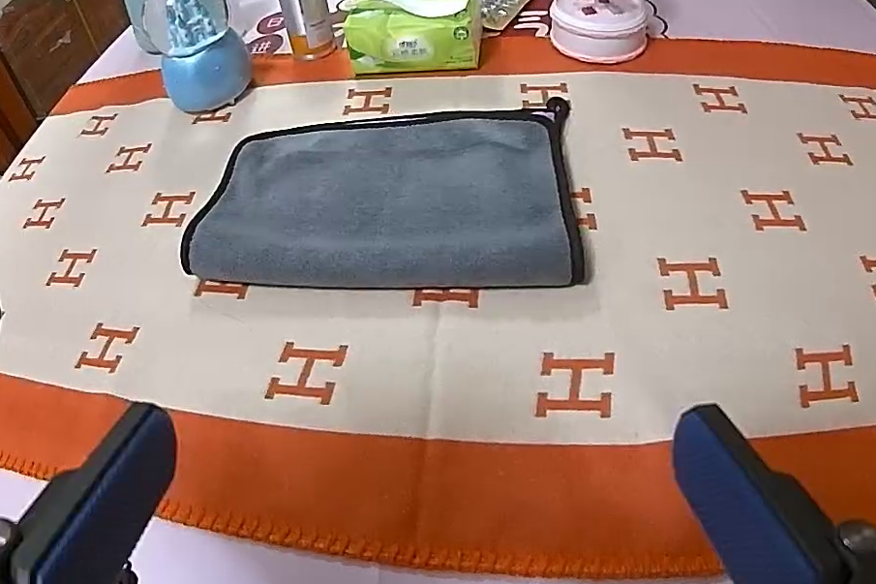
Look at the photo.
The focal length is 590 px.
Q: If you sort the green tissue pack @ (403,29) and the blue snow globe @ (204,64) by negative x ascending, which is at index 0, the blue snow globe @ (204,64) or the green tissue pack @ (403,29)?
A: the green tissue pack
Q: If the image is cropped to the columns between its left edge and the green tissue pack @ (403,29)'s center, is the blue snow globe @ (204,64)'s center inside the crop?
A: yes
Q: Someone sees this photo directly on a screen. Which half, right or left, should they look at to find the part of the orange-and-cream H-pattern cloth @ (811,247)?
A: right
